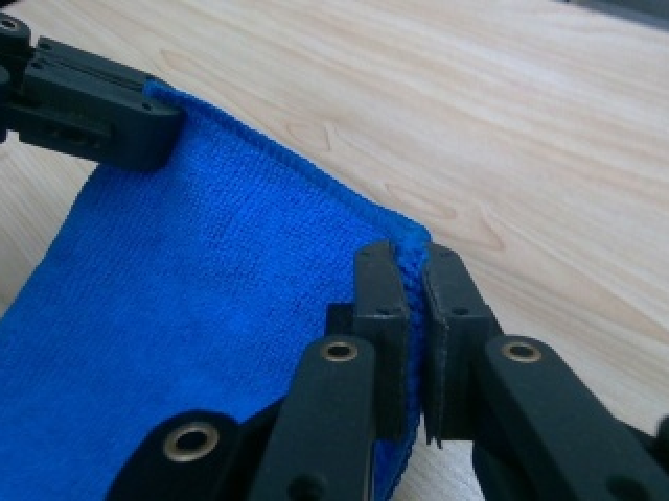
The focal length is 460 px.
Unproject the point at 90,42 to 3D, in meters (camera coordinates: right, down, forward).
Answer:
(-0.167, -0.144, 0.322)

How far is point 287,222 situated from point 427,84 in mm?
165

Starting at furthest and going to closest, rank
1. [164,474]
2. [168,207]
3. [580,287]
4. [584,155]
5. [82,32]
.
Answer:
[82,32]
[584,155]
[580,287]
[168,207]
[164,474]

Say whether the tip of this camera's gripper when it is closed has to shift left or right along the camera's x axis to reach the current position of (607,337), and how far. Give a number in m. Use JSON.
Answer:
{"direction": "right", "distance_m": 0.083}

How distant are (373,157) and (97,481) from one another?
170mm

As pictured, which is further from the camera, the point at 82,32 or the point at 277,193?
the point at 82,32

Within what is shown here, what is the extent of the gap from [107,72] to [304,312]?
3.53 inches

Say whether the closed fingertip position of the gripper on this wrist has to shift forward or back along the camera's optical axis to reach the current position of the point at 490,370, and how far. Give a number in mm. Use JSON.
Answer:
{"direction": "back", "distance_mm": 47}

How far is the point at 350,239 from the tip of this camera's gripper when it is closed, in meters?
0.016

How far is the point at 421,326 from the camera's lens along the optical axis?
8.6 centimetres

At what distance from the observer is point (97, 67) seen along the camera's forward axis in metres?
0.133

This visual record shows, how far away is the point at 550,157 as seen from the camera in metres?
0.209

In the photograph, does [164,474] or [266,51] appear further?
[266,51]

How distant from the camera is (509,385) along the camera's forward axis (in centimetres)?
6.0

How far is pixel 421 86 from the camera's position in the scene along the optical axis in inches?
9.89

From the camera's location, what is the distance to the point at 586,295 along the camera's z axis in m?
0.168

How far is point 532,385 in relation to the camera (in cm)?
6.0

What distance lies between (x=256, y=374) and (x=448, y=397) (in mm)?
68

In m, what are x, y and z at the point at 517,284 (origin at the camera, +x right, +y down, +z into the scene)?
(0.072, 0.014, 0.175)

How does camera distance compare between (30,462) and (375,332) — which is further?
(30,462)

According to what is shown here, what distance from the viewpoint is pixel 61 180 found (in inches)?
9.67

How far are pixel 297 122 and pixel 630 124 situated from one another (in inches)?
6.65

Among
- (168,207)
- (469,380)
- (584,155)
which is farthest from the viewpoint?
(584,155)

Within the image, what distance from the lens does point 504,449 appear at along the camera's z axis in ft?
0.208

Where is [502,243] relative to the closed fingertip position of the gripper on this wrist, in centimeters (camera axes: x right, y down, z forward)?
(5.5, -0.9, 7.5)

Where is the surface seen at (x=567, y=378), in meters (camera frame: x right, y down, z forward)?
(0.032, 0.018, 0.060)

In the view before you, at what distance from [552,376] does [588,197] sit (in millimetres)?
161
